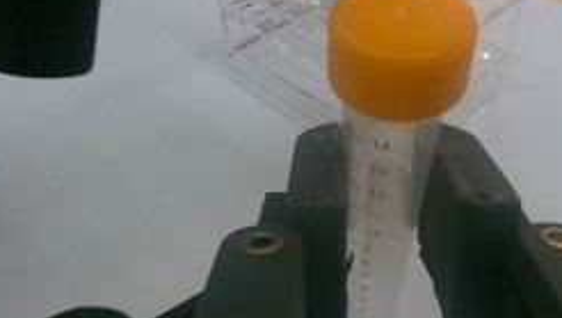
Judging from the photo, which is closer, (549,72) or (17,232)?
(17,232)

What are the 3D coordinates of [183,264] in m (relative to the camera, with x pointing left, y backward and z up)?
(0.042, -0.224, -0.046)

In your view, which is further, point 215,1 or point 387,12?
point 215,1

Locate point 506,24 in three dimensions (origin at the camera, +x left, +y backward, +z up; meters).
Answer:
(-0.157, -0.329, 0.094)

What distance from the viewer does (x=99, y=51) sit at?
0.341 metres

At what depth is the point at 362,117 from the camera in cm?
6.8

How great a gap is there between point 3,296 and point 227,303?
0.642 ft

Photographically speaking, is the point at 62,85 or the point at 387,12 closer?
the point at 387,12

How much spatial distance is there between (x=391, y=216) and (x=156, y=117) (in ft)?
0.737

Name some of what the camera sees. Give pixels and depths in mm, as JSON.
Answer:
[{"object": "orange-capped tube", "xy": [387, 181], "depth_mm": 79}]

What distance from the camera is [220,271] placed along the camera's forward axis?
2.71 inches

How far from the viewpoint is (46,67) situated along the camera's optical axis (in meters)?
0.089

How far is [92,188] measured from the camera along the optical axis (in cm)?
25.9

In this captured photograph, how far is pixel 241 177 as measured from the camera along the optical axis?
25.7cm

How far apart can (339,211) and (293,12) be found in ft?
0.681

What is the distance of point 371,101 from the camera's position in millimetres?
63

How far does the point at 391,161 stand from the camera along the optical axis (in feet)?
0.247

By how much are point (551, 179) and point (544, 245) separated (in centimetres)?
19.7
